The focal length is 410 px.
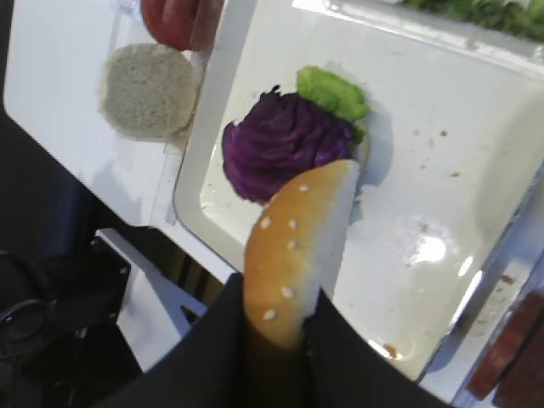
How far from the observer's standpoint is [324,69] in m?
0.31

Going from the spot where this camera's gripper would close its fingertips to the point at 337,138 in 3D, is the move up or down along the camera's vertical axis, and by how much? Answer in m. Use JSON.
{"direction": "up", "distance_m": 0.066}

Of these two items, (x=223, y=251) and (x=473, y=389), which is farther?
(x=223, y=251)

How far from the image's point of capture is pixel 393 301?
28.5 cm

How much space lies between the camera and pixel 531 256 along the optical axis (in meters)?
0.23

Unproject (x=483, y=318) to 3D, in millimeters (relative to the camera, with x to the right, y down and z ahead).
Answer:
(126, 77, 252)

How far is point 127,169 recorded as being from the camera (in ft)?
1.58

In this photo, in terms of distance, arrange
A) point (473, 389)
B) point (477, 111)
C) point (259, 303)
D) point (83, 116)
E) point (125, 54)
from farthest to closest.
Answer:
point (83, 116) → point (125, 54) → point (477, 111) → point (473, 389) → point (259, 303)

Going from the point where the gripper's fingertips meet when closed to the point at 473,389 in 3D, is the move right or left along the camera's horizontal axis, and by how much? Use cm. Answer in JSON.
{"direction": "right", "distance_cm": 9.8}

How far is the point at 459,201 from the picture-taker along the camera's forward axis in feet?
0.83

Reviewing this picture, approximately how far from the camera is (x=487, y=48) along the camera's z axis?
24.1cm

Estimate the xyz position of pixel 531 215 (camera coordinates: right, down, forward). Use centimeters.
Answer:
(14.3, 1.3, 23.2)

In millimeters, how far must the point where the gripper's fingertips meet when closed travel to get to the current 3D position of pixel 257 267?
31

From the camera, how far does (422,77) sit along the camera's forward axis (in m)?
0.26

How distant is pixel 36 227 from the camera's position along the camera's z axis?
2.516 ft

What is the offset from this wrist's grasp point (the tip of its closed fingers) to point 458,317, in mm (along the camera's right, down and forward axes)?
(105, 39, 120)

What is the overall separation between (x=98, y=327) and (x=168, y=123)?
339 mm

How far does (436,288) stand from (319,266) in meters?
0.20

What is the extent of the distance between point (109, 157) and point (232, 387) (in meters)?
0.47

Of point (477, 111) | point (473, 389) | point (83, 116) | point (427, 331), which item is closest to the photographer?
point (473, 389)

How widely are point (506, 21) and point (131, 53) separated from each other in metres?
0.27

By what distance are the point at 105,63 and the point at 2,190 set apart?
0.60 meters

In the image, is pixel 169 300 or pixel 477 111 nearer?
pixel 477 111

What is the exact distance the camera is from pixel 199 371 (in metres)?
0.07

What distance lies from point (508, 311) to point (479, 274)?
0.03 meters

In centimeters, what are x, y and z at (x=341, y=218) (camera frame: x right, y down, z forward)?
(1.8, 0.7, 10.8)

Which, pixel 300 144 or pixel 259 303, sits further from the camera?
pixel 300 144
